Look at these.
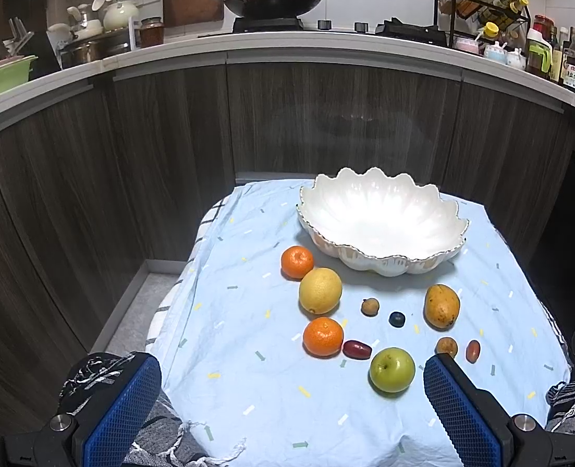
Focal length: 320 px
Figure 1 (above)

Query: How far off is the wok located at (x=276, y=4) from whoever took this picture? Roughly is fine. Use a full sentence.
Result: The wok located at (x=276, y=4) appears at a camera distance of 79cm.
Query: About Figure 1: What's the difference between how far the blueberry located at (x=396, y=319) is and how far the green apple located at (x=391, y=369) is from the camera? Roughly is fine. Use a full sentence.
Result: The range offset of the blueberry located at (x=396, y=319) beyond the green apple located at (x=391, y=369) is 9cm.
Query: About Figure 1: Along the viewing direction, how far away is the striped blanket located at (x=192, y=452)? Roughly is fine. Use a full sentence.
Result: The distance between the lens and the striped blanket located at (x=192, y=452) is 22cm.
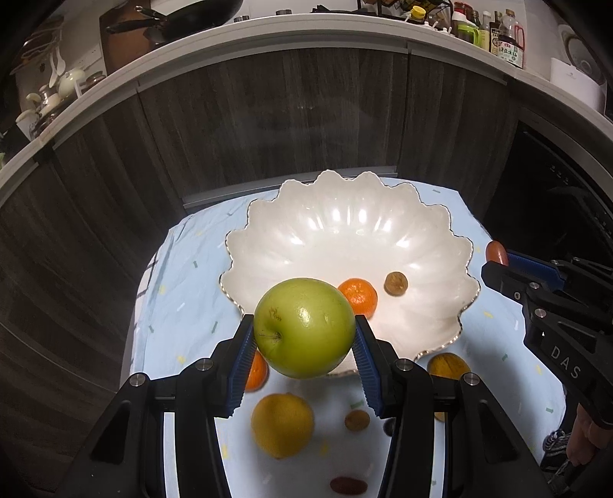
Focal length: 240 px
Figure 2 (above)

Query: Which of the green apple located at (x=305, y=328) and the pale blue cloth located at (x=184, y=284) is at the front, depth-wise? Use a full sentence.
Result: Comparing how far the green apple located at (x=305, y=328) and the pale blue cloth located at (x=184, y=284) are from the camera, the nearer is the green apple.
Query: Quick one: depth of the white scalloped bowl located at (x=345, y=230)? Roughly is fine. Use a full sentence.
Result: The depth of the white scalloped bowl located at (x=345, y=230) is 34cm.
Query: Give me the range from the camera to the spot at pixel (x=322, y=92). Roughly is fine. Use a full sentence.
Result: The spot at pixel (x=322, y=92) sits 40cm from the camera.
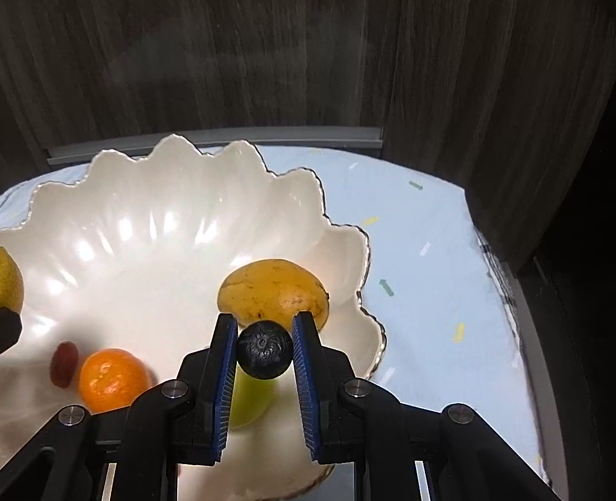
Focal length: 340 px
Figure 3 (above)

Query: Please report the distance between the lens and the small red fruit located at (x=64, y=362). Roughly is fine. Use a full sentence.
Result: The distance from the camera to the small red fruit located at (x=64, y=362) is 18cm.
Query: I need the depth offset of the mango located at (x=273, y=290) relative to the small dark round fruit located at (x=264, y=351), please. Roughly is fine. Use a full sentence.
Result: With the small dark round fruit located at (x=264, y=351) set to zero depth, the mango located at (x=273, y=290) sits at 8cm.
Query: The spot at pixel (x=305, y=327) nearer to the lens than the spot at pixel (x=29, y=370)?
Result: Yes.
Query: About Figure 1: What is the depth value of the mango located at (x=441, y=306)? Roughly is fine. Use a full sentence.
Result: As far as I can tell, the mango located at (x=441, y=306) is 37cm from the camera.
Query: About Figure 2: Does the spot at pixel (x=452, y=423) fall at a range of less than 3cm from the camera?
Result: No.
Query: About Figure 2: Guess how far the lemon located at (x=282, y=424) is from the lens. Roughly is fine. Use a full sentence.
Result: As far as I can tell, the lemon located at (x=282, y=424) is 15cm from the camera.
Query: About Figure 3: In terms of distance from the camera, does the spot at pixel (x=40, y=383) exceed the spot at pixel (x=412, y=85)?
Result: No.
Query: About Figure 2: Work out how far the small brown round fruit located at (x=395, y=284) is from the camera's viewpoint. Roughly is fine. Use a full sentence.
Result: Looking through the camera, the small brown round fruit located at (x=395, y=284) is about 25cm away.
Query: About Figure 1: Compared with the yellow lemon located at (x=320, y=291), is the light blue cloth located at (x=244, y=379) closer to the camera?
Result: Yes.
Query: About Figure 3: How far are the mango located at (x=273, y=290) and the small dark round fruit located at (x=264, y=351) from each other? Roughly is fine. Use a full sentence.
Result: From the mango located at (x=273, y=290) to the small dark round fruit located at (x=264, y=351) it is 8cm.
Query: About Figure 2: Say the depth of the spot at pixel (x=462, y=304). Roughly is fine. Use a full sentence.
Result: The depth of the spot at pixel (x=462, y=304) is 19cm.
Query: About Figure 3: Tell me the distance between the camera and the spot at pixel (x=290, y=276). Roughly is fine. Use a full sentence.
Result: Relative to the camera, the spot at pixel (x=290, y=276) sits at a depth of 20cm.
